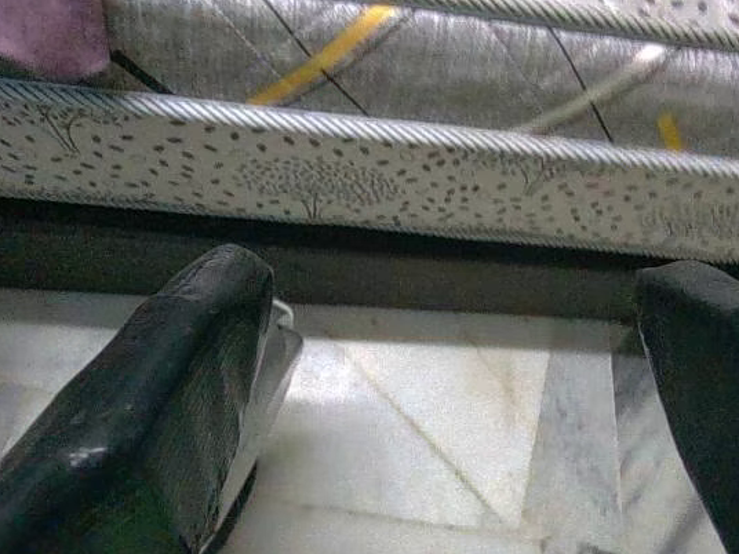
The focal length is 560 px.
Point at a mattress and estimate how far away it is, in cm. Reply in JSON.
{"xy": [614, 90], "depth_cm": 30.3}
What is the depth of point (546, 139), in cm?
32.7
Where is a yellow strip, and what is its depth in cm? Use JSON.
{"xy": [372, 18], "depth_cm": 27.3}
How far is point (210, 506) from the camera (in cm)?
7.5
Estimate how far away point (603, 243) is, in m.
0.458
